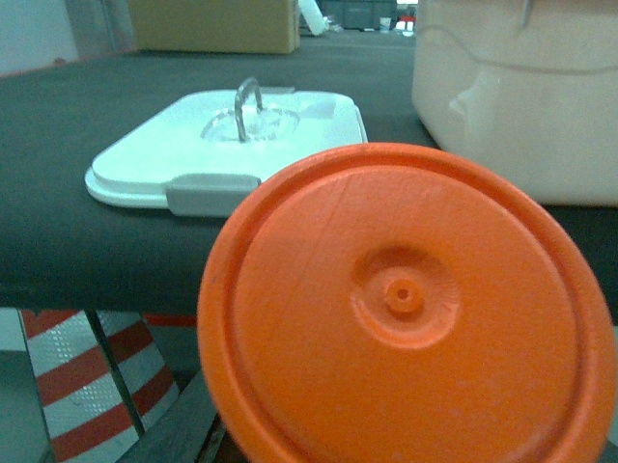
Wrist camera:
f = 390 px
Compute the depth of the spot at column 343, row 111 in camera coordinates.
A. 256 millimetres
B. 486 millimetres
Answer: B
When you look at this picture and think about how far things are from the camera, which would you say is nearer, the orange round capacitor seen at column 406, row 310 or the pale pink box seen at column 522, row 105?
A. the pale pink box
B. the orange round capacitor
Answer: B
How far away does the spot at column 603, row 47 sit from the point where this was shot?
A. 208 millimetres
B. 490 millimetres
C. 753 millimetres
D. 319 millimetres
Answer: A
